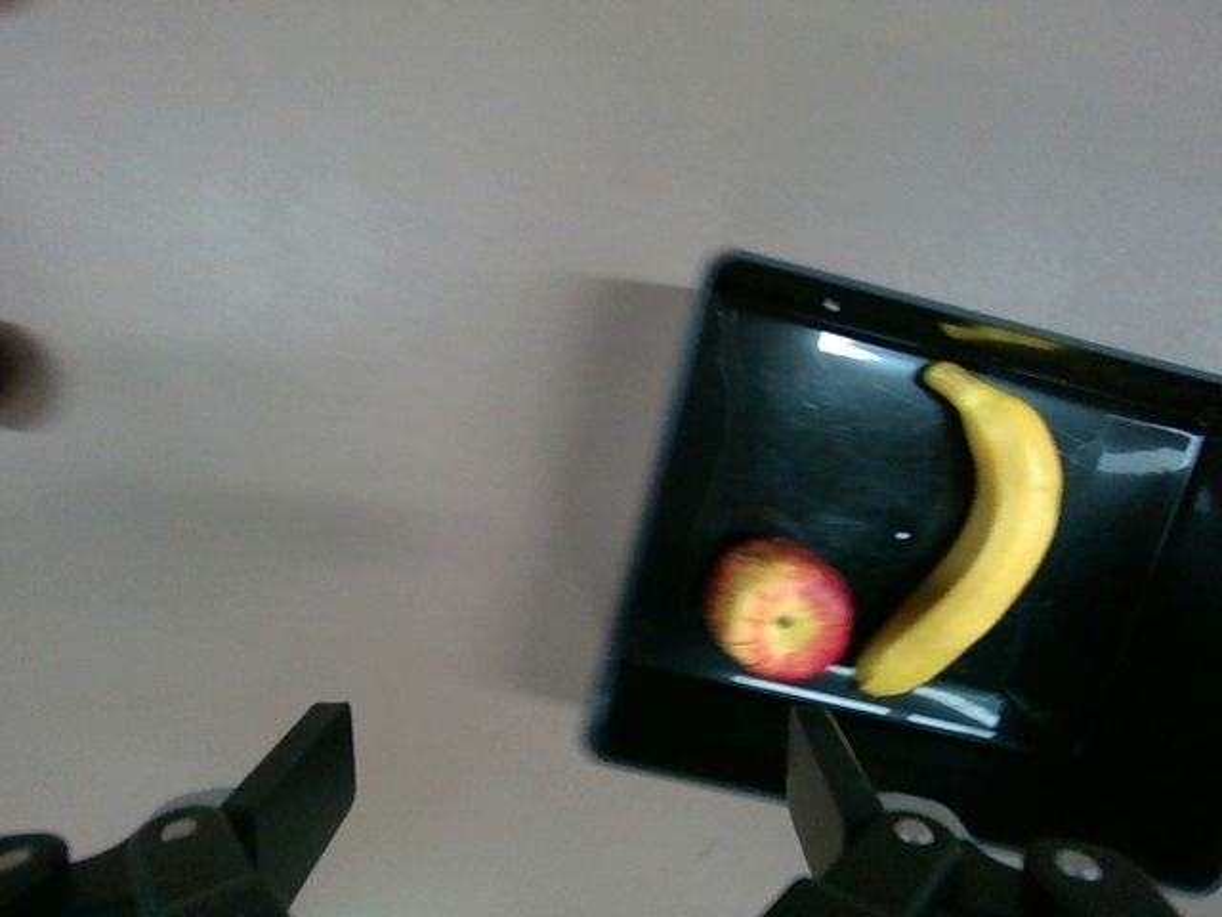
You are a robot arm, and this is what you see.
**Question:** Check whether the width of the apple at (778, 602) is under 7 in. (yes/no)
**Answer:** yes

